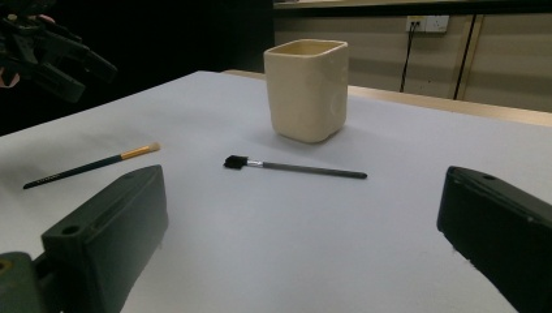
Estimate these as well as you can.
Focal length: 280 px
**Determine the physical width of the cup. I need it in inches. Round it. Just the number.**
4

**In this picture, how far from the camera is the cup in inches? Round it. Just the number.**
12

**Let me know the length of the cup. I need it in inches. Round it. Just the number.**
5

